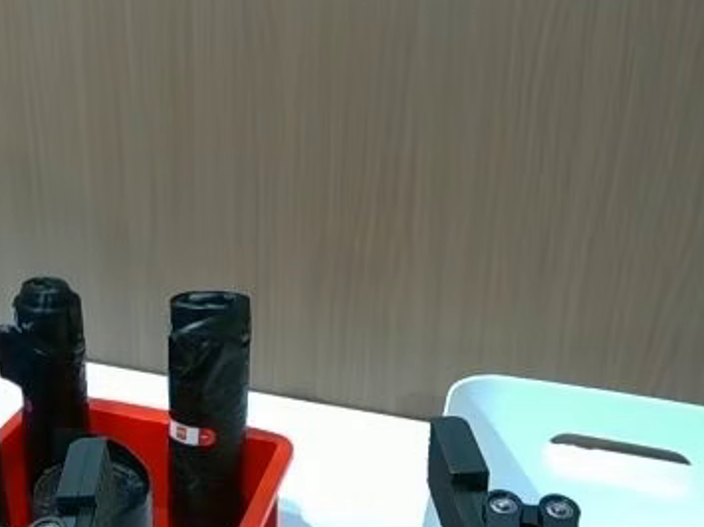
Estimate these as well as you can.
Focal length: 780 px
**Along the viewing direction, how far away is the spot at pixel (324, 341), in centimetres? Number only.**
63.7

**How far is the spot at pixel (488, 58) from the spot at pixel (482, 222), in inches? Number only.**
4.6

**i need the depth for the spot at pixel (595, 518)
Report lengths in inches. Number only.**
19.4

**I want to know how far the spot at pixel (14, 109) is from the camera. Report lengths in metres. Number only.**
0.613

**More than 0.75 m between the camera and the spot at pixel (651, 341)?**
No

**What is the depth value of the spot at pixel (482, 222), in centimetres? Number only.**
57.6

